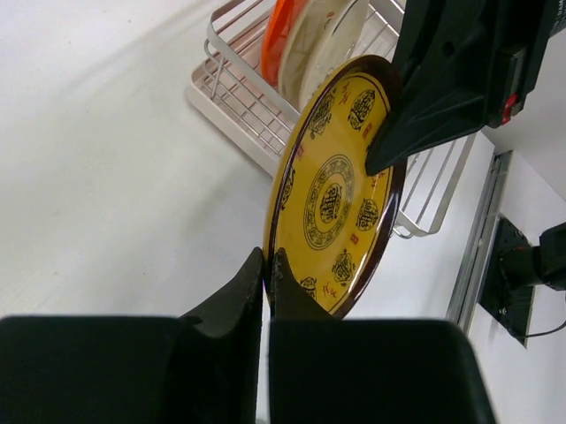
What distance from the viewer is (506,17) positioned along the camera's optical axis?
0.17 m

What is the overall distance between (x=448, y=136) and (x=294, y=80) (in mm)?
200

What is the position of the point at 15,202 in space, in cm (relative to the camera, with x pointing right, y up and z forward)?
(-25.0, 1.2, 32.1)

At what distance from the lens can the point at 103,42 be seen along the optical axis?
406mm

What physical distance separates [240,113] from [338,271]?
27.4 centimetres

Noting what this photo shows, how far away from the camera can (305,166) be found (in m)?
0.17

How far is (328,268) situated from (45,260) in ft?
0.88

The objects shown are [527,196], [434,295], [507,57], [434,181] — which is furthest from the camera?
[527,196]

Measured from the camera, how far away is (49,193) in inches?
13.20

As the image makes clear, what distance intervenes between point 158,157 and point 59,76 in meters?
0.13

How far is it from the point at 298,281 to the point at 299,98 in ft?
0.81

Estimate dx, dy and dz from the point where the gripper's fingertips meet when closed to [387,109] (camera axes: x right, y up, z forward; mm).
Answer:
(70, 81, 61)

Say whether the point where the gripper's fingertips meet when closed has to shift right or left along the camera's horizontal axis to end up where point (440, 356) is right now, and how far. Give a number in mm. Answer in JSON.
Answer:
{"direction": "right", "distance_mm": 20}

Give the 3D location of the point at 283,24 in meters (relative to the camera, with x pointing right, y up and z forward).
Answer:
(0.000, 0.190, 0.343)

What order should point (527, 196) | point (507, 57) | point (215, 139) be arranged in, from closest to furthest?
point (507, 57), point (215, 139), point (527, 196)

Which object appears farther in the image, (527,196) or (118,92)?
(527,196)

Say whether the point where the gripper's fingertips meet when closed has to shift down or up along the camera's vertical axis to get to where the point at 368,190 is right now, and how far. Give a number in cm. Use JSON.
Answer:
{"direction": "up", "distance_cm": 3.4}

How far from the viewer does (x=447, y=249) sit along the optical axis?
0.57 meters

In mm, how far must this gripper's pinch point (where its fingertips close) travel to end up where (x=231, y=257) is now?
257

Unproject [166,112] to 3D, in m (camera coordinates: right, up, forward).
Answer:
(-0.140, 0.123, 0.415)

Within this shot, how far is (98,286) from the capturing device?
331mm

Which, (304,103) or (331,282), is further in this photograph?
(304,103)

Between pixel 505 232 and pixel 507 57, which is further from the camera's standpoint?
pixel 505 232

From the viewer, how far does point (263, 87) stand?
0.32 m

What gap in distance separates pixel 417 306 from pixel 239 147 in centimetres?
33.9

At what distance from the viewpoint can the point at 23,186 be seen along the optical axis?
32.7 cm

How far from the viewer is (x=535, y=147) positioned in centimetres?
71.3
